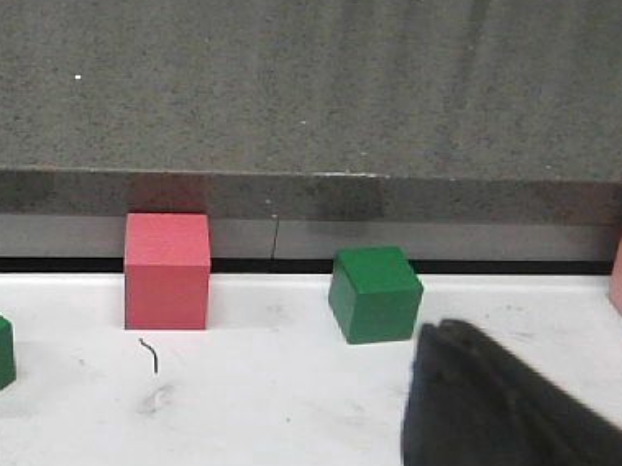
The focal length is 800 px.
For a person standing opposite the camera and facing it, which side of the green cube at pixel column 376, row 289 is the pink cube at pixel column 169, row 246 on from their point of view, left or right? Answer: Right.
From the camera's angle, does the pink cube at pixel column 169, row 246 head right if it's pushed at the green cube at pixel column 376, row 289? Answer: Yes.
